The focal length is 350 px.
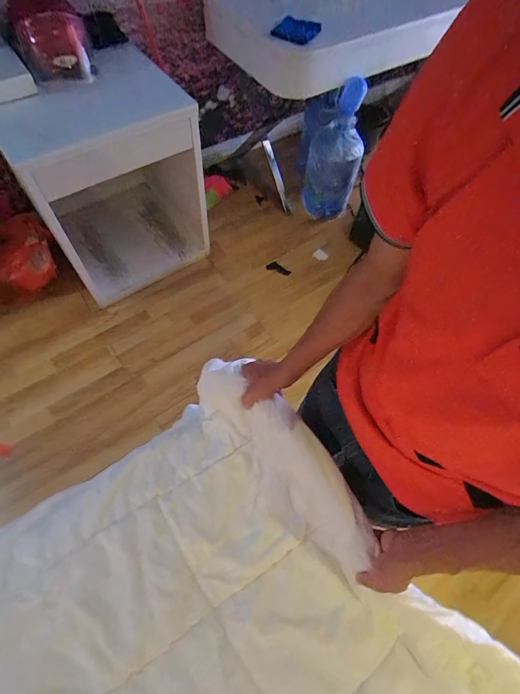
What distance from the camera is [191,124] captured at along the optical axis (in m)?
1.263

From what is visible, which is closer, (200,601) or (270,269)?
(200,601)

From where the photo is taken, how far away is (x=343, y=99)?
5.140ft

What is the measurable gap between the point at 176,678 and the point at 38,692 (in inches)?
8.98

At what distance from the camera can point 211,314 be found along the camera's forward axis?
1.639m

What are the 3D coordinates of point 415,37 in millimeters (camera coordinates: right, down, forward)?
(659, -1306, 1514)

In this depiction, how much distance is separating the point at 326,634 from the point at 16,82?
163.6 cm

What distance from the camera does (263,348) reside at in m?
1.596

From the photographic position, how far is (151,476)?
2.400 feet

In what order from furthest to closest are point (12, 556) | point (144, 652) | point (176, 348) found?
1. point (176, 348)
2. point (12, 556)
3. point (144, 652)

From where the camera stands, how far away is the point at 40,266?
1465 mm

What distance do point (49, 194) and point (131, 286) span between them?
0.686 m

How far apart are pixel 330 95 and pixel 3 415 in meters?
1.909

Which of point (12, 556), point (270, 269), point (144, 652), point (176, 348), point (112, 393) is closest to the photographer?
point (144, 652)

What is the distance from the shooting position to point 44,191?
104.3 cm

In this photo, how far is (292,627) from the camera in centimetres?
62.9

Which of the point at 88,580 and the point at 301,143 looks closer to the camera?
the point at 88,580

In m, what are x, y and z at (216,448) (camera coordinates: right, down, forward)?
(-0.095, 0.225, 0.762)

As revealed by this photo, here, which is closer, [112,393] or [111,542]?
[111,542]

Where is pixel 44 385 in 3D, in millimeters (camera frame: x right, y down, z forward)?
(-849, 154, 1373)

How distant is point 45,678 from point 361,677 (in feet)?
1.808

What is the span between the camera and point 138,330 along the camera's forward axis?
153.5cm

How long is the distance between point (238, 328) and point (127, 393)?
55.9cm
